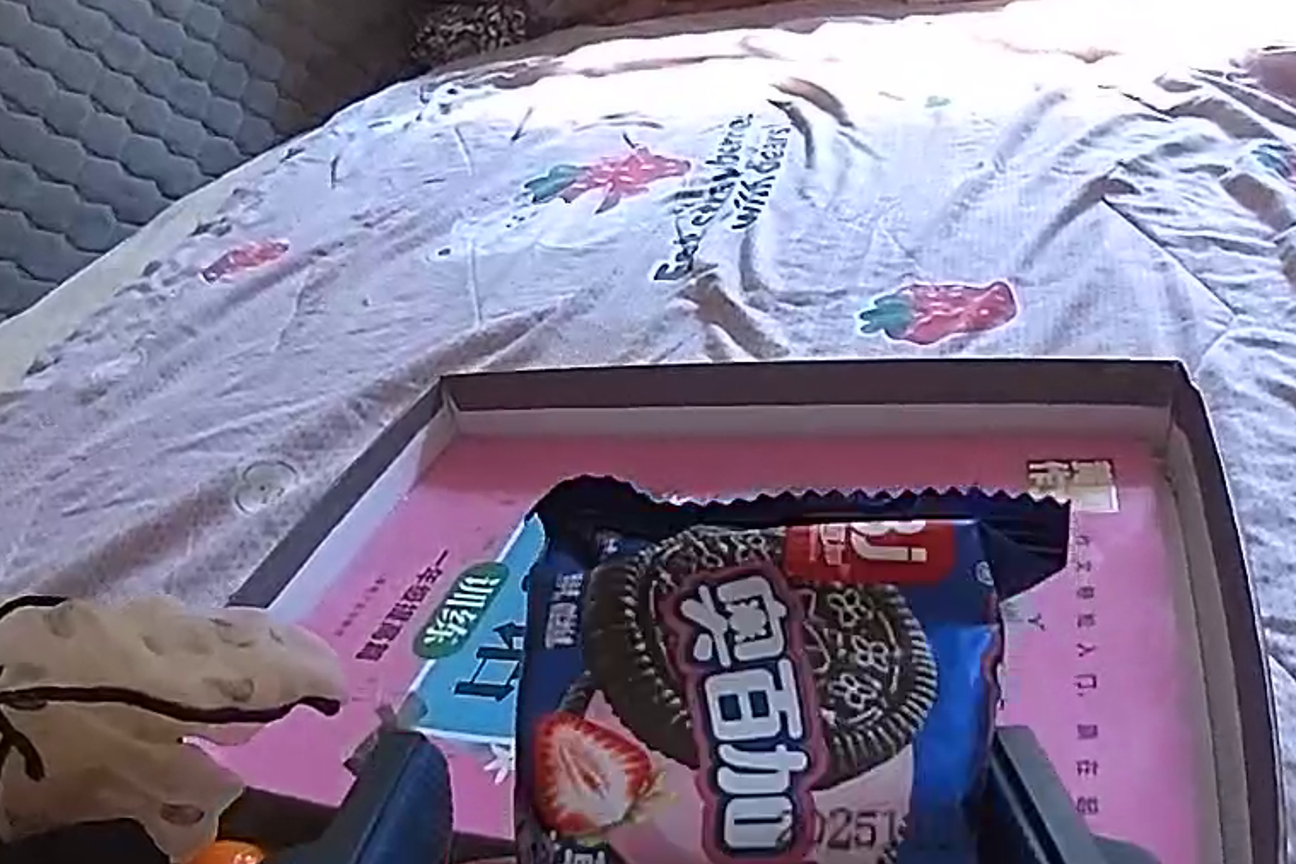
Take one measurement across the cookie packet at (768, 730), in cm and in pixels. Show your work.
True size ~ 5.0 cm
Edges: (519, 696), (987, 761)
Apparent size = sqrt((987 - 519)**2 + (761 - 696)**2) = 472 px
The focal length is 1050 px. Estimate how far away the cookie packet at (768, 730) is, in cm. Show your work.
Depth = focal length * true size / apparent size = 1050 * 5.0 / 472 = 11.1 cm
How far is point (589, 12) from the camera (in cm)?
129.0
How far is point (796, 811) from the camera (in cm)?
9.7
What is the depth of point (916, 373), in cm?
38.2
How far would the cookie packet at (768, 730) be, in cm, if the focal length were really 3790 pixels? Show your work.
Depth = focal length * true size / apparent size = 3790 * 5.0 / 472 = 40.1 cm
